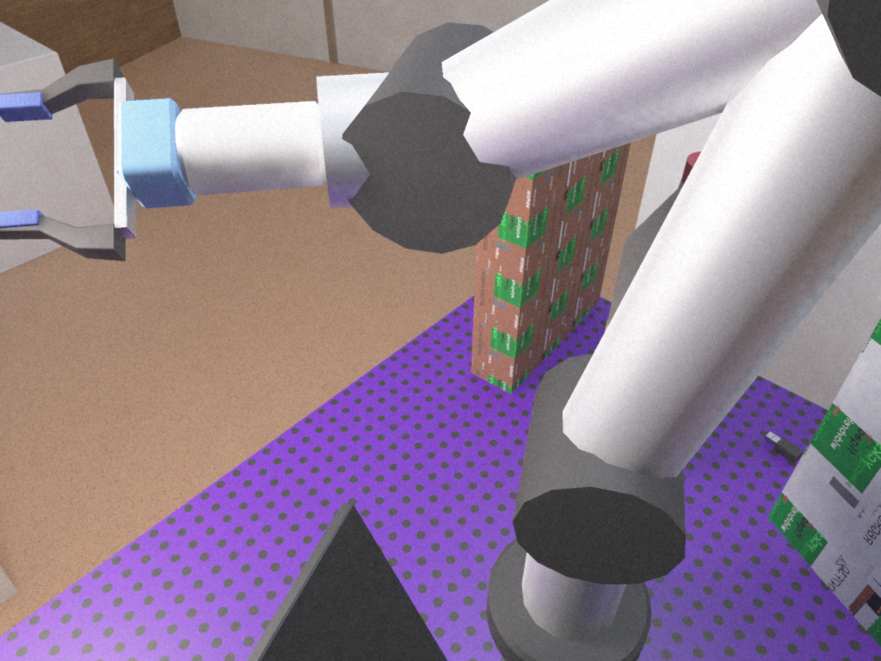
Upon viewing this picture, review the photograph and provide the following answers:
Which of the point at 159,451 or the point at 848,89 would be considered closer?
the point at 848,89

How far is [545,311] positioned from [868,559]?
0.346 m

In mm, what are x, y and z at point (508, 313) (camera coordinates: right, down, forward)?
(65, -16, 665)

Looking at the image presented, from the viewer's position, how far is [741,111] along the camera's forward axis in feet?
0.834

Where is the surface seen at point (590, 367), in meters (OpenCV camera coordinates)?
(0.081, 0.020, 0.369)

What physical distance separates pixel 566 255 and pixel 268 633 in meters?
0.468

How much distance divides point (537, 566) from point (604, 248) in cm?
41.3

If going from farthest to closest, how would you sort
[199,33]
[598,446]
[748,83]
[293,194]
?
[199,33] → [293,194] → [598,446] → [748,83]

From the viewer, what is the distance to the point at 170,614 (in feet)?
1.816

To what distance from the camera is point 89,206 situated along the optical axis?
222.5 centimetres

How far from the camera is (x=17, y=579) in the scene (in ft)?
4.504

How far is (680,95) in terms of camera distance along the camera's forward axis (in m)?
0.269

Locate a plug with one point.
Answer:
[784, 447]

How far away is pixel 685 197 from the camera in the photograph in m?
0.290

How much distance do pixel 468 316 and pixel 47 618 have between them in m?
0.508

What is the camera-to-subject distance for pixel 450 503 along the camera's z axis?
0.632 metres

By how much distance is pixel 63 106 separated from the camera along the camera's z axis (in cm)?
39.0

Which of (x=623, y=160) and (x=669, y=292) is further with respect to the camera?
(x=623, y=160)
